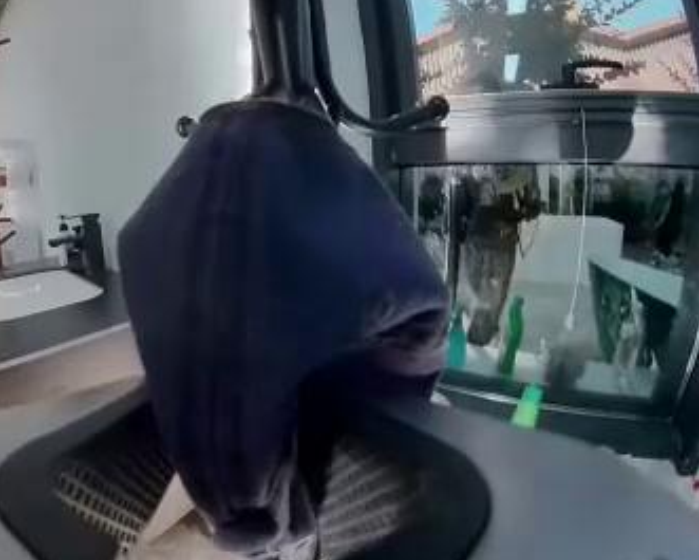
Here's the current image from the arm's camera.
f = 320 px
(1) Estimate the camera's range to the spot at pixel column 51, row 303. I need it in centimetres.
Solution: Approximately 48.2 centimetres.
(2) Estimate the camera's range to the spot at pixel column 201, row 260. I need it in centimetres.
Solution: Approximately 7.7 centimetres.
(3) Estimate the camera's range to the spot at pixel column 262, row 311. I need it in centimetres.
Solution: Approximately 8.1 centimetres.
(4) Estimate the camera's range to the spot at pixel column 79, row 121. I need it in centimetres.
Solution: Approximately 66.6 centimetres.
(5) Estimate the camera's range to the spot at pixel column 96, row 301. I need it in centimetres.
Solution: Approximately 53.0 centimetres.
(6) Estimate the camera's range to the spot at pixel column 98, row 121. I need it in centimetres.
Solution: Approximately 62.0 centimetres.
